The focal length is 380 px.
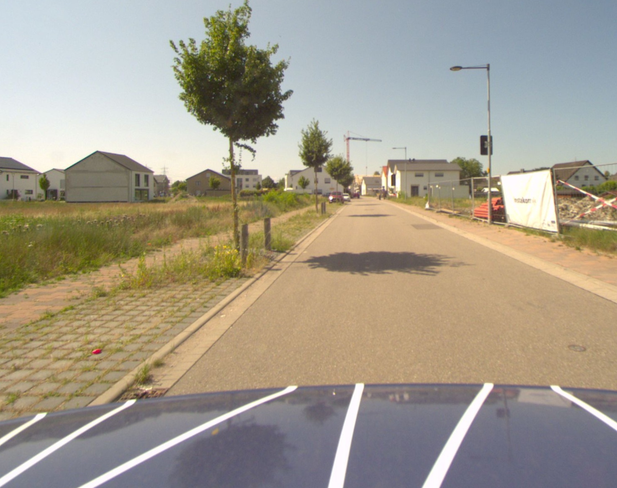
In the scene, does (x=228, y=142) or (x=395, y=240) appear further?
(x=395, y=240)

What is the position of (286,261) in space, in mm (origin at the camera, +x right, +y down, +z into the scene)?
(-448, 384, 9713)

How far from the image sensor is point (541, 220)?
1052 cm

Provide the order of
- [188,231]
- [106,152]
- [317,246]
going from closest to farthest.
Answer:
[317,246]
[188,231]
[106,152]

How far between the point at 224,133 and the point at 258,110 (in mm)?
1457

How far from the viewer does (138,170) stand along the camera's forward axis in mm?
76441

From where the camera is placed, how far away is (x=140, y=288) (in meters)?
6.82

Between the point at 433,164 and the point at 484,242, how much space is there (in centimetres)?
6851

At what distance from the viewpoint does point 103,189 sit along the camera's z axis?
75418 mm

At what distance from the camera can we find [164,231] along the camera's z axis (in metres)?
13.7

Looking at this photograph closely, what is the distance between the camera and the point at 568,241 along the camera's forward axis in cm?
896

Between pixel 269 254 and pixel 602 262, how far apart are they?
24.8 ft

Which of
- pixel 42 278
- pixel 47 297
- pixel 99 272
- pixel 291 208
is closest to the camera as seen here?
pixel 47 297

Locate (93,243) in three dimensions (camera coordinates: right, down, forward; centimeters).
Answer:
(-465, -8, 932)

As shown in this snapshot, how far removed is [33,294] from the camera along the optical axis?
6.88m

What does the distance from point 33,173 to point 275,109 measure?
94967mm

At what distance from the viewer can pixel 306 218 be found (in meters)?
21.9

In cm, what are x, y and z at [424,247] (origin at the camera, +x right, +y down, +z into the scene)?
(333, 11, 1045)

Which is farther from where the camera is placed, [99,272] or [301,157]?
[301,157]

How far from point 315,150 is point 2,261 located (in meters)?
18.7

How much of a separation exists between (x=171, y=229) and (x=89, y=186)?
7133 centimetres

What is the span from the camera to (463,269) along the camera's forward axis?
24.7ft

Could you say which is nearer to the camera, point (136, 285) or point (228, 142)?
point (136, 285)
